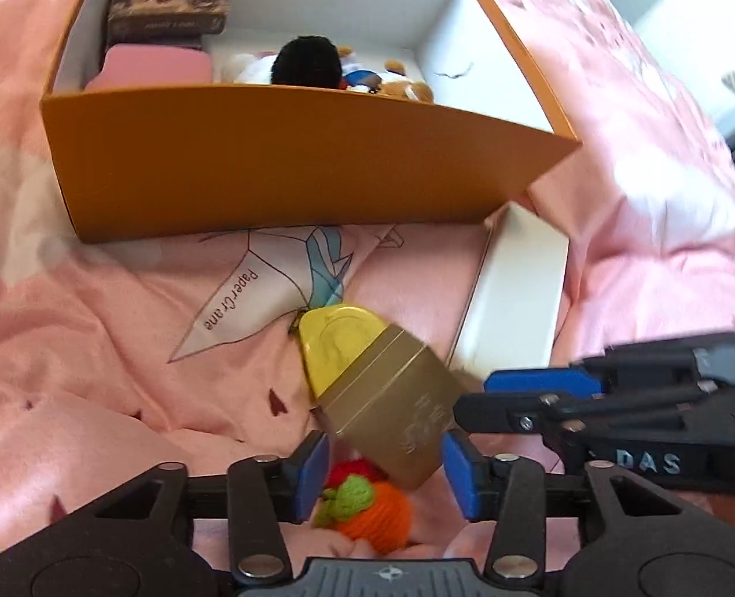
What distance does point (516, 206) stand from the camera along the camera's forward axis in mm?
303

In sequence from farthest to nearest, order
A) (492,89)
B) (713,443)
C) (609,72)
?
(609,72) → (492,89) → (713,443)

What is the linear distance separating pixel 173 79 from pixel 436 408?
0.737 feet

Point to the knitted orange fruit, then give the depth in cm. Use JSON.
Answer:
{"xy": [374, 509], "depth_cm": 18.2}

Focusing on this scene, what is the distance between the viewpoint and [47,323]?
14.6cm

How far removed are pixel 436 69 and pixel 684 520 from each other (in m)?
0.384

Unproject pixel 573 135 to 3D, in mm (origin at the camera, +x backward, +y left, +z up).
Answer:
(-233, -126, 104)

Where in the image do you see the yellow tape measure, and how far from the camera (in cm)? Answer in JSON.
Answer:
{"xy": [333, 347], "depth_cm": 22.3}

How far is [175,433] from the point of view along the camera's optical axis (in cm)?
17.3

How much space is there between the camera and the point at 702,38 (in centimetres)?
135.6

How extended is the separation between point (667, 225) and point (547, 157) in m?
0.151

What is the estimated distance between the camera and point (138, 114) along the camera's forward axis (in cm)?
13.5

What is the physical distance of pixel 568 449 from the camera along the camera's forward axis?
0.413 feet

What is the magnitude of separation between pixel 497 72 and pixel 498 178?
0.107 metres

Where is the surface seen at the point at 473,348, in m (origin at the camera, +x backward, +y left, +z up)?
(-0.235, -0.059, -0.028)

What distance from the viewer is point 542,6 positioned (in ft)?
2.024

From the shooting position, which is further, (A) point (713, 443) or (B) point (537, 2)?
(B) point (537, 2)

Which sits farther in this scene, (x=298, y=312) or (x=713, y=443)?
(x=298, y=312)

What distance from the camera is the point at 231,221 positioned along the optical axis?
0.728 feet
